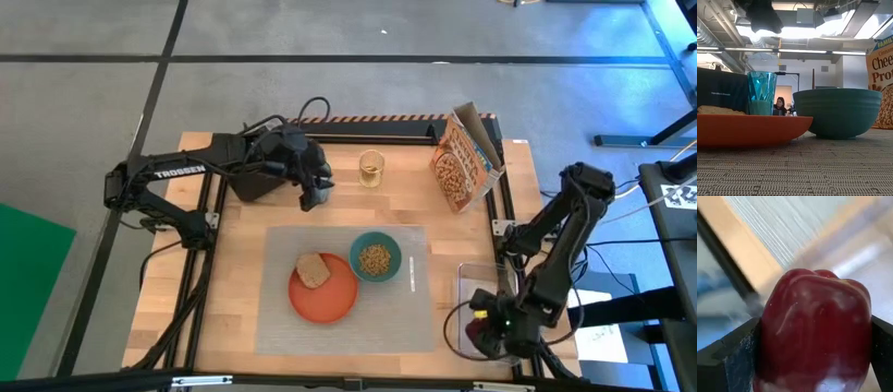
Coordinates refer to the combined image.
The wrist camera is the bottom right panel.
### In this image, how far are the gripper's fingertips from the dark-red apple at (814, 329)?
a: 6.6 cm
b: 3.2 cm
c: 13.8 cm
b: 3.2 cm

